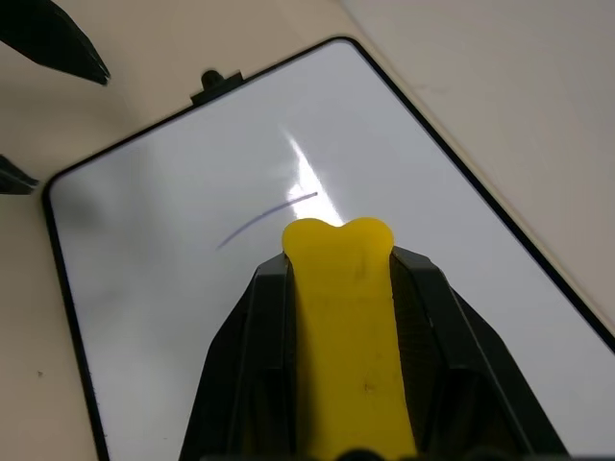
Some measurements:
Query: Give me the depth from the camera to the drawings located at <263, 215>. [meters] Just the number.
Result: 0.183
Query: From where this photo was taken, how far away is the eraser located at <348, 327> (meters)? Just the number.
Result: 0.086
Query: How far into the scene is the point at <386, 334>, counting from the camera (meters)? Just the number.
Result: 0.086
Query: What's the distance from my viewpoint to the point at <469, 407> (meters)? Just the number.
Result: 0.062
